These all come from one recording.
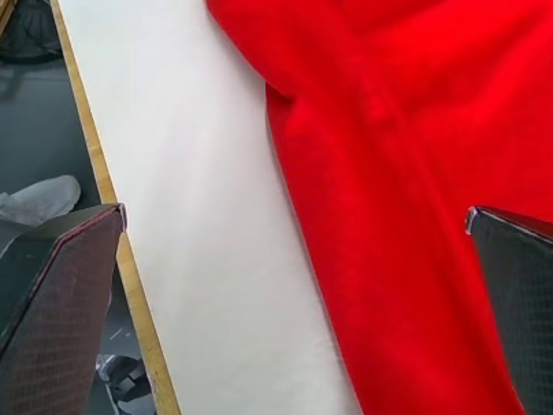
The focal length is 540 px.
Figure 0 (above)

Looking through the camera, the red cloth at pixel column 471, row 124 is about twenty-two centimetres away.
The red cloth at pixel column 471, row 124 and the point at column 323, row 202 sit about seven centimetres from each other.
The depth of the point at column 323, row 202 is nineteen centimetres.
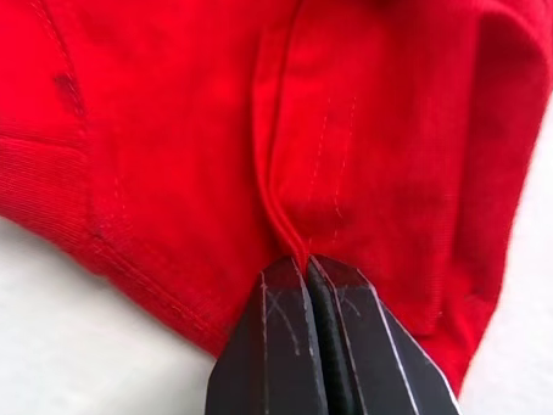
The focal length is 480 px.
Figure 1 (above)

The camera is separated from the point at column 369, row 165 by ten centimetres.
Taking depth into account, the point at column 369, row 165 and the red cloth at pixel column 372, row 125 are one centimetre apart.
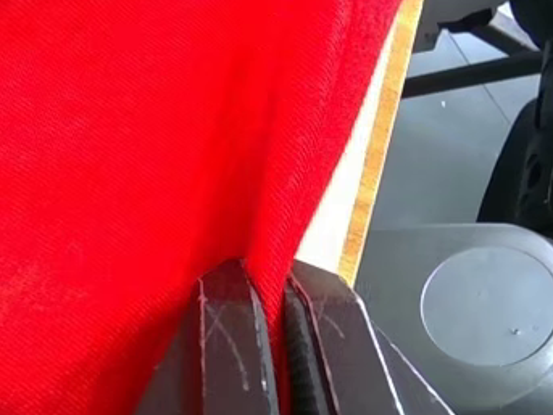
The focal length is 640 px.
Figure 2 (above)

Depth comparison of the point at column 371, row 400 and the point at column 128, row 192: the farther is the point at column 128, row 192.
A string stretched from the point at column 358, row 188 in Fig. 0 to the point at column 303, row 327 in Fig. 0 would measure five centimetres.
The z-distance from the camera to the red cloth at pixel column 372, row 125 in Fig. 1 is ten centimetres.
